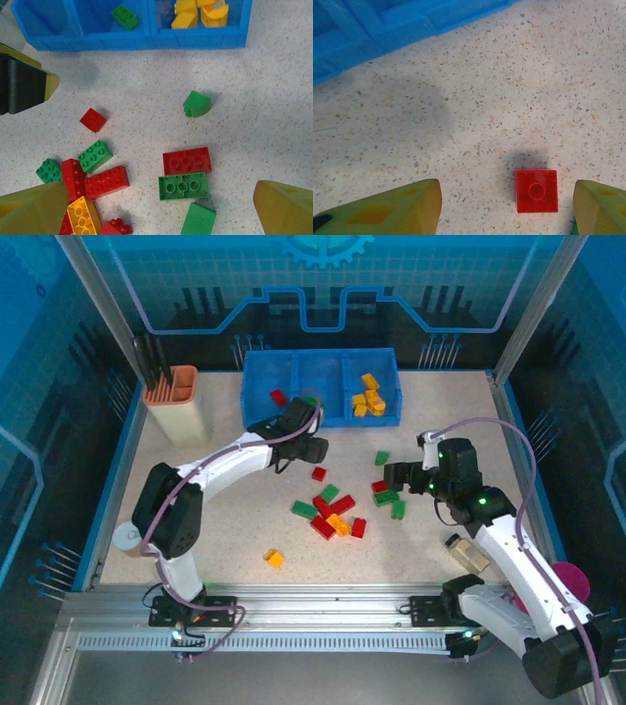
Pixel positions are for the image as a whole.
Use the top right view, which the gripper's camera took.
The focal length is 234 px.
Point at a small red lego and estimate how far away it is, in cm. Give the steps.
Location: (537, 190)
Opposite edges: (537, 169), (537, 212)
Apparent span = 212 − 169 = 43 px
Physical span ≈ 3.2 cm
Depth = focal length × physical span ÷ apparent span = 234 × 3.2 ÷ 43 = 17.4 cm
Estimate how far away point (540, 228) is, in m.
0.198
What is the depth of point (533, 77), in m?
0.219
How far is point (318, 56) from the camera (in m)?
0.159
